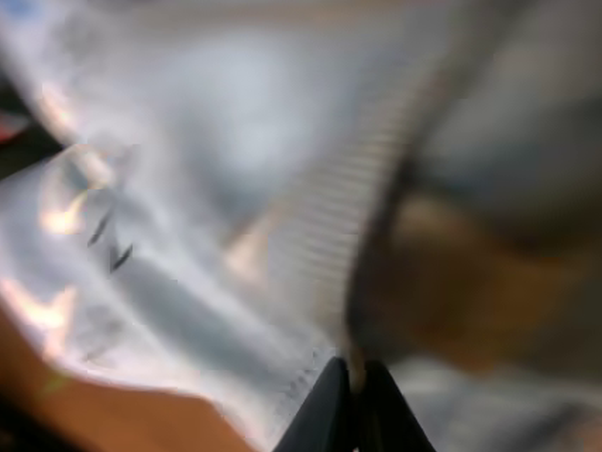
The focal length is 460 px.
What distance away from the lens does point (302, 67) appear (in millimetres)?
132

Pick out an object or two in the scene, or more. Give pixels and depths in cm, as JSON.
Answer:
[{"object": "pale cloth", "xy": [188, 175], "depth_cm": 17.0}]

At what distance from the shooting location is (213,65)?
148 millimetres

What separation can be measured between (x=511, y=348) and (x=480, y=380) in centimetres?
1.8

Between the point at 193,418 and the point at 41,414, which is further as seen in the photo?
the point at 41,414

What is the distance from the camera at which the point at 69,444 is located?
39.3cm

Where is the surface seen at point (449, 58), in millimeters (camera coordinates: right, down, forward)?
(37, -42, 110)

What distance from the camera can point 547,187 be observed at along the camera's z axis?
0.363ft

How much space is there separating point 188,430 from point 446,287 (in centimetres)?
20.4

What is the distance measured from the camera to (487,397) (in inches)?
5.84

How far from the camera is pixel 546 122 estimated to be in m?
0.104

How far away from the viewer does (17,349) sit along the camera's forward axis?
354 millimetres

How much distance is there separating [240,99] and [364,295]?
76 millimetres

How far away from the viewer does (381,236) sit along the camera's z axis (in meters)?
0.141

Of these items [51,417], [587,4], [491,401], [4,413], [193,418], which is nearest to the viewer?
[587,4]

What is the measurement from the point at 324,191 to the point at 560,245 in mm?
70

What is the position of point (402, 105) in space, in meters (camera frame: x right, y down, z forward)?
(0.028, -0.033, 0.121)

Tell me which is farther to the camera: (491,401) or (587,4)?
(491,401)
